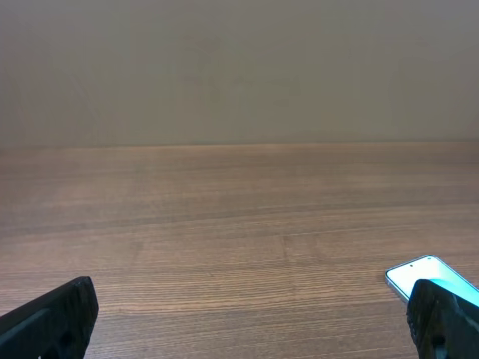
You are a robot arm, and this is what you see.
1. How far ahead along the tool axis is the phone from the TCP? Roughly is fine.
Something like 188 mm.
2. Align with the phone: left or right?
The phone? right.
